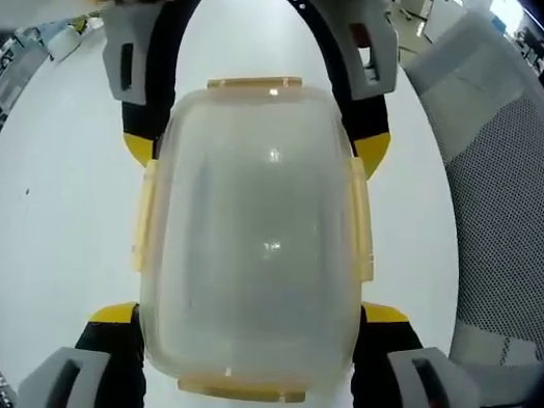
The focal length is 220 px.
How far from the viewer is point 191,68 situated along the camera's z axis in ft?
0.767

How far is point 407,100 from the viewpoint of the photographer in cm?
21.6

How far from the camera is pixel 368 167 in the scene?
121 mm

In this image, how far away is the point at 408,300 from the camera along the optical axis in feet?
0.491

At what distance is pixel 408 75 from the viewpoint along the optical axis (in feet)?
0.791

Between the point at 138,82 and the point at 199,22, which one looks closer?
the point at 138,82

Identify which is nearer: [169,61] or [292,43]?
[169,61]

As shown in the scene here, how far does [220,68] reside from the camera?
0.756 ft

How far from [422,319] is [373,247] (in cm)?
8.9

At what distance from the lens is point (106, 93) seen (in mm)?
233

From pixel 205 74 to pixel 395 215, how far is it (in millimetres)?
260

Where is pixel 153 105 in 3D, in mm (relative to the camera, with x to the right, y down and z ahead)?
(-62, -52, 96)

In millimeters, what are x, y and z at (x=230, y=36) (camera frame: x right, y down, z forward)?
(-57, -250, 255)

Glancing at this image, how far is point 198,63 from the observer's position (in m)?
0.236

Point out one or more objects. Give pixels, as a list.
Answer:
- white table (46, 254)
- container (252, 243)
- mesh chair (507, 222)
- latches (360, 224)

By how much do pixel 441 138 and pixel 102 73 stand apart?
559mm

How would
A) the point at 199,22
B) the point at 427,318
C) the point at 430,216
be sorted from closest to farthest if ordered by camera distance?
the point at 427,318 < the point at 430,216 < the point at 199,22

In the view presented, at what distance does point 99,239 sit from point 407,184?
12.12 inches
